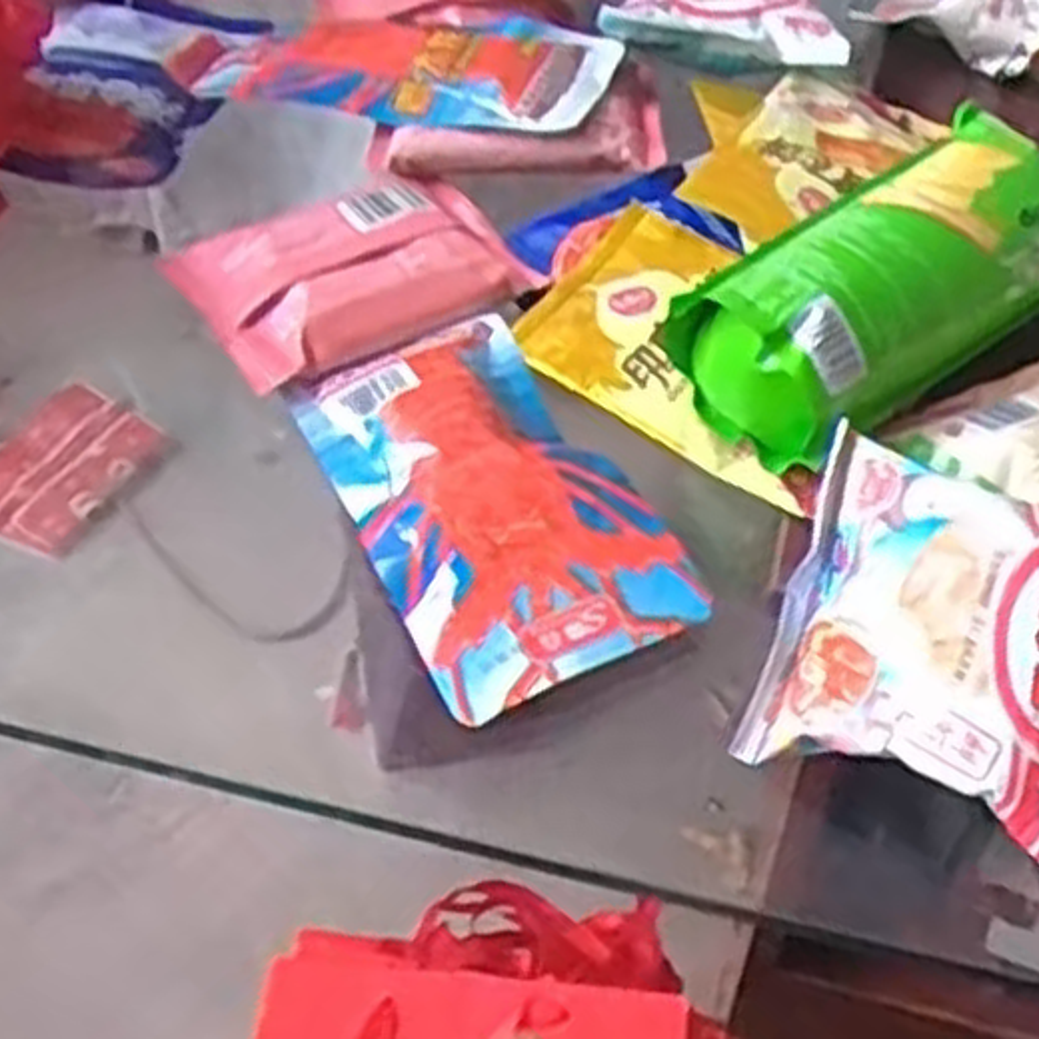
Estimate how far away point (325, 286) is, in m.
0.58
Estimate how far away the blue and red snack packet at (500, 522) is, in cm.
51.7
